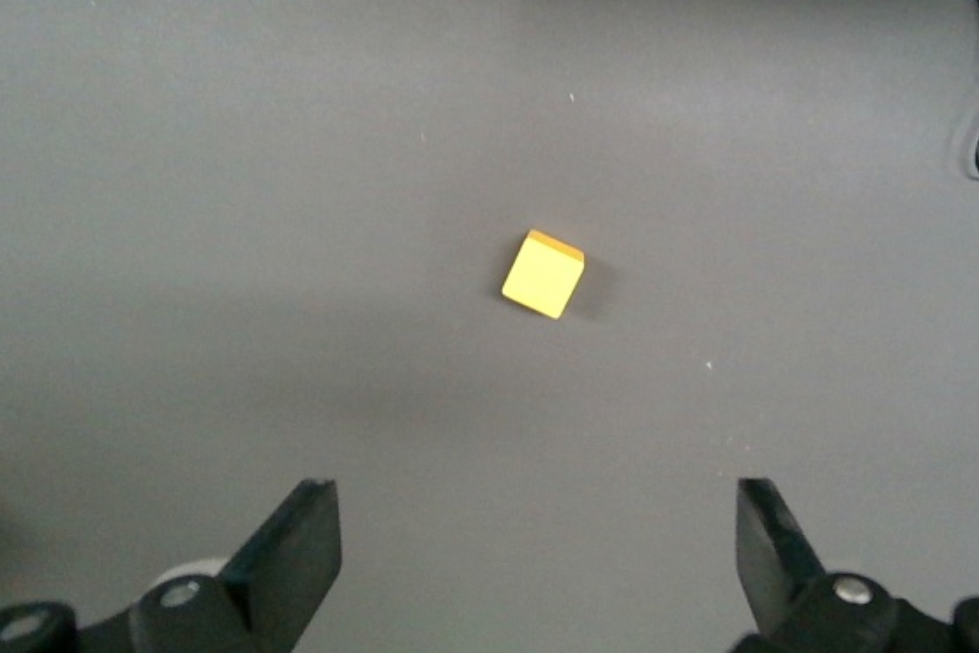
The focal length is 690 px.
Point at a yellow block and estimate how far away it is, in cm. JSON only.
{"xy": [547, 269], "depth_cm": 53.3}
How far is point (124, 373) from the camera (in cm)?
60.5
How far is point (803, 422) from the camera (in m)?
0.605
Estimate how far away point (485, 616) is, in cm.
64.1
